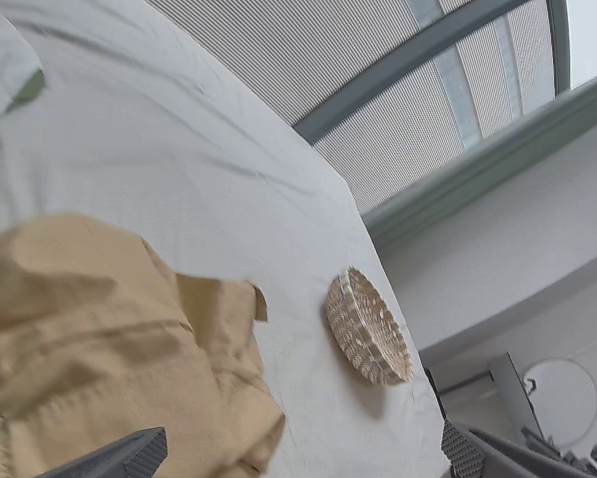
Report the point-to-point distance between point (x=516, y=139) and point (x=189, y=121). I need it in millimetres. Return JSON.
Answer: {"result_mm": 1886}
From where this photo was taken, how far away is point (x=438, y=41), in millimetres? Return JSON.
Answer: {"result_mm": 1204}
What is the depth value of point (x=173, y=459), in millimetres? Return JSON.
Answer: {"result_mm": 126}
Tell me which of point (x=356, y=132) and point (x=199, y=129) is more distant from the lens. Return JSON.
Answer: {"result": "point (x=356, y=132)"}
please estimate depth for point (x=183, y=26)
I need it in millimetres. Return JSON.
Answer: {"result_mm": 1023}
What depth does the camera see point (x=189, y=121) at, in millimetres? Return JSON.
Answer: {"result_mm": 581}
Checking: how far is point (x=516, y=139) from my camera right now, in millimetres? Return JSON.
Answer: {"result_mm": 1575}
